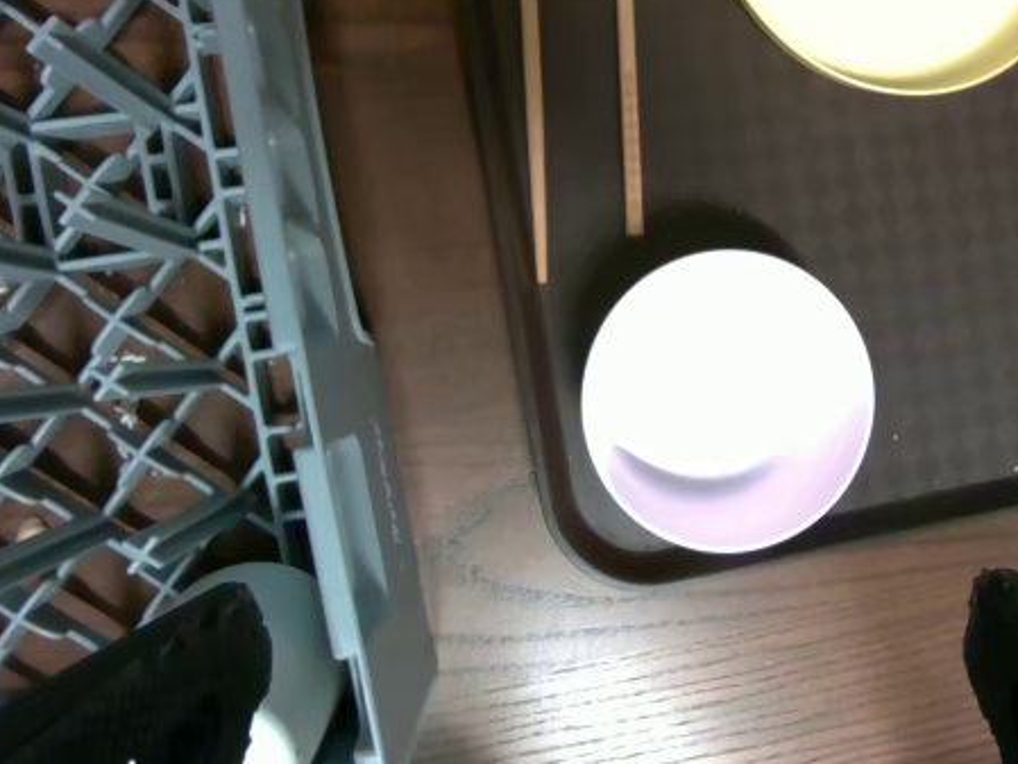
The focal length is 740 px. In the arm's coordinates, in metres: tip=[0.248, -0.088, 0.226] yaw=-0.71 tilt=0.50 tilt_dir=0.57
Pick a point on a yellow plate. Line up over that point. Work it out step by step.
Yellow plate: pixel (908, 19)
Going straight down, the gripper lands at: (518, 445)
Gap right in the picture ≈ 0.181 m
Gap up in the picture ≈ 0.203 m
Picture right, in the arm's axes = (cos(yaw), sin(yaw)) = (cos(-0.71), sin(-0.71)) = (0.758, -0.652)
Picture up, in the arm's axes = (-sin(yaw), cos(yaw)) = (0.652, 0.758)
Move = gap right · picture right + gap up · picture up = 0.181 · (0.758, -0.652) + 0.203 · (0.652, 0.758) = (0.270, 0.036) m
Target = tip + move = (0.248, -0.088) + (0.270, 0.036) = (0.518, -0.052) m
Distance to move = √(0.270² + 0.036²) = 0.272 m
Lined up to begin with (within 0.02 m)? 0.272 ≥ 0.02, so no
